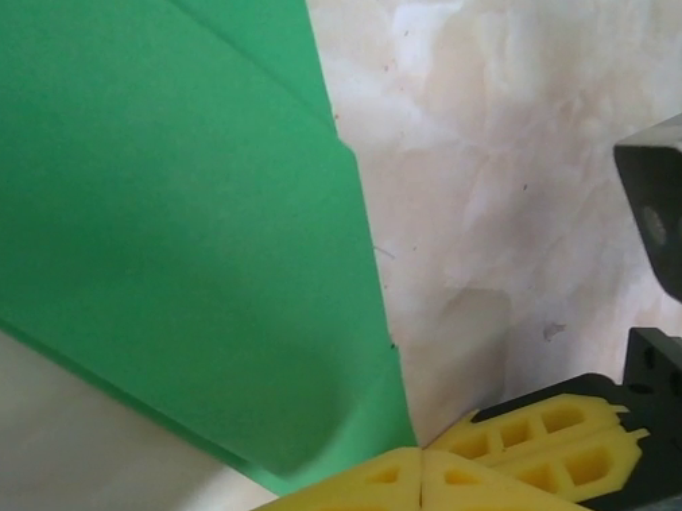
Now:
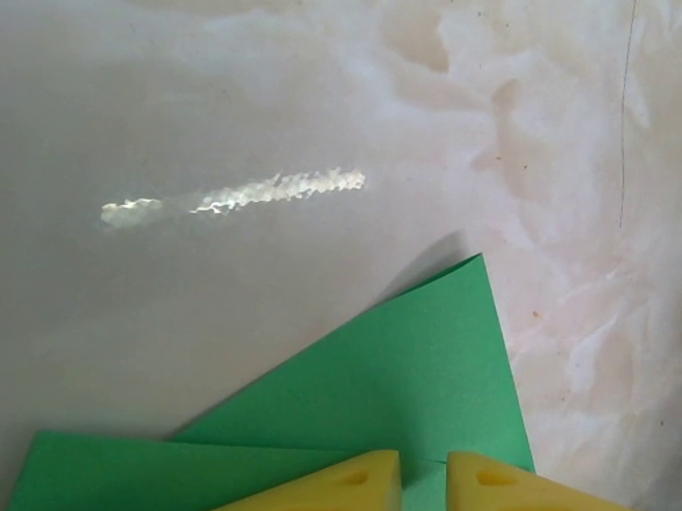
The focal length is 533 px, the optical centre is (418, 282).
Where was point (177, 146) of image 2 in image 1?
out of view
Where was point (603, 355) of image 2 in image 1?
[443, 44]
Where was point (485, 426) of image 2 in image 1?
[258, 21]
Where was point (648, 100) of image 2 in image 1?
out of view
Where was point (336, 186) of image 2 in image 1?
out of view
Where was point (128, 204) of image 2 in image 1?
out of view
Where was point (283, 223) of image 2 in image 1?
out of view
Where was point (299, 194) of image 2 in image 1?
out of view
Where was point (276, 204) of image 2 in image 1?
out of view
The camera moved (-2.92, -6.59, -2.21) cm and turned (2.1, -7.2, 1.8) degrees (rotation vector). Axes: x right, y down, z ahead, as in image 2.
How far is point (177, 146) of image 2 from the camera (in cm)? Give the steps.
In image 1: out of view, so can't triangulate
Depth by eye ~ 6.4 cm
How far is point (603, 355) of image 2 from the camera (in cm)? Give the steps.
In image 1: (443, 44)
Lens distortion: small
Corrected for the turn = (443, 44) rotated by (-2.1, 7.2, -1.8) degrees = (503, 62)
Shift in y = 62 - 355 = -293 px
Pixels from centre = 62 - 282 = -220 px
Depth = (focal length * move down - pixels from centre * move ahead) / shift = (533 * (-6.59) - (-220) * (-2.21)) / (-293) = (-3512.47 - 486.2) / (-293) = -3998.67 / (-293) = 13.6 cm
